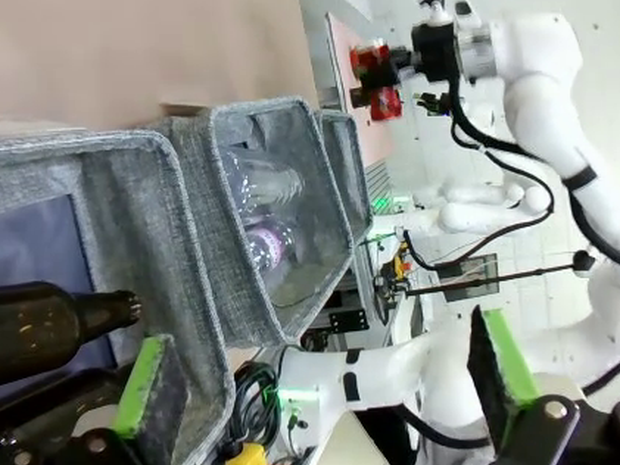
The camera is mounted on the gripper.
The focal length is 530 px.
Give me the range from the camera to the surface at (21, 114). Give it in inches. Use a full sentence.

Relative to the camera, the surface at (21, 114) sits at a depth of 12.9 in.

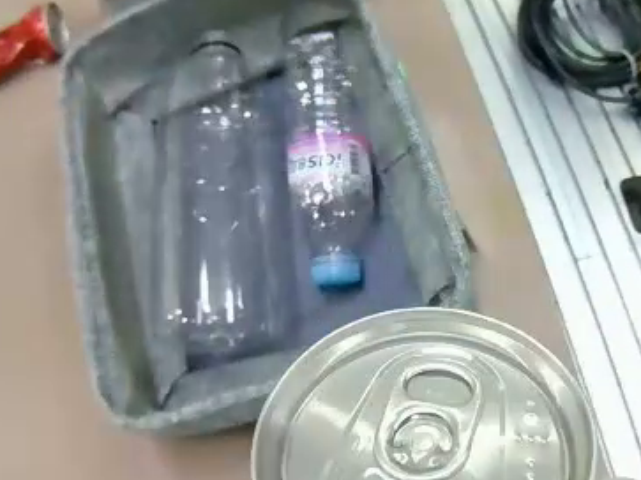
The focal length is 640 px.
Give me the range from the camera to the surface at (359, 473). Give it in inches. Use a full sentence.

Relative to the camera, the surface at (359, 473) sits at a depth of 3.9 in.

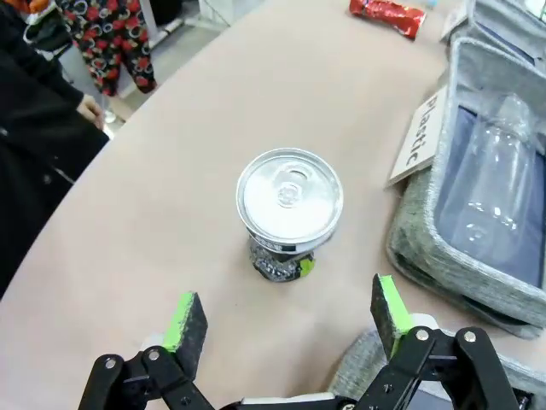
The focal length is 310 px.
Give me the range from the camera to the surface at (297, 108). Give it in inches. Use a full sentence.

Relative to the camera, the surface at (297, 108) sits at a depth of 13.4 in.

